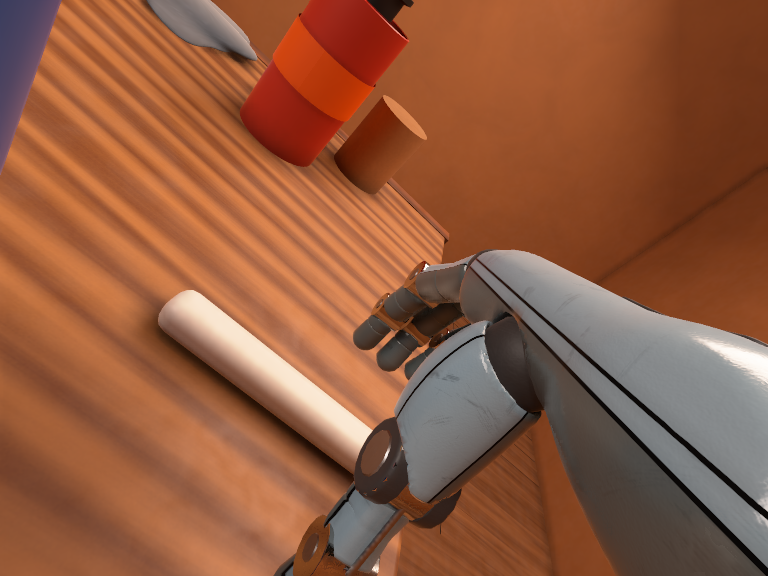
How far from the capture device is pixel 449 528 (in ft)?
4.662

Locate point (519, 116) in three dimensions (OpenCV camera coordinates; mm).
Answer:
(752, -952, 2373)

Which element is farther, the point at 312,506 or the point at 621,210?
the point at 621,210

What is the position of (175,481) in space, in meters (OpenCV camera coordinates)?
(-0.122, 0.113, 0.249)

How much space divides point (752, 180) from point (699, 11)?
0.917 m

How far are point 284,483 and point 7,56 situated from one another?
28.1 centimetres

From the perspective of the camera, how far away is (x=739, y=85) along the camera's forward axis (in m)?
2.134

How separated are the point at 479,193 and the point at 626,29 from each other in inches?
41.57

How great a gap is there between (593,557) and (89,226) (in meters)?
1.913

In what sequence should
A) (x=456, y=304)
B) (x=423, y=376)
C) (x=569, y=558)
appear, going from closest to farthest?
(x=423, y=376)
(x=456, y=304)
(x=569, y=558)

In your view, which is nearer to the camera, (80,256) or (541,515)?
(80,256)

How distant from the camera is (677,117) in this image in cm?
224.4

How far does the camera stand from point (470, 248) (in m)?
2.787

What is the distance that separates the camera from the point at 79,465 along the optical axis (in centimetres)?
22.3

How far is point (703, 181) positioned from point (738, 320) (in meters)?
0.969

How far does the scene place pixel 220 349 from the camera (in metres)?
0.298

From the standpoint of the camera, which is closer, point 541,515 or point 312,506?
point 312,506

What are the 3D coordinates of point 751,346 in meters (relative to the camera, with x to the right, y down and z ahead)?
(0.056, 0.009, 0.065)

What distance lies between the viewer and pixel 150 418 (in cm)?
26.2

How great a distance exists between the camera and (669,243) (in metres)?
2.461

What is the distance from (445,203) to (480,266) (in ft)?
8.567

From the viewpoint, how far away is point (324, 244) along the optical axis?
21.11 inches

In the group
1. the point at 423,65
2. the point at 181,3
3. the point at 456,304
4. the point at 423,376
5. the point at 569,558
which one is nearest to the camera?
the point at 423,376
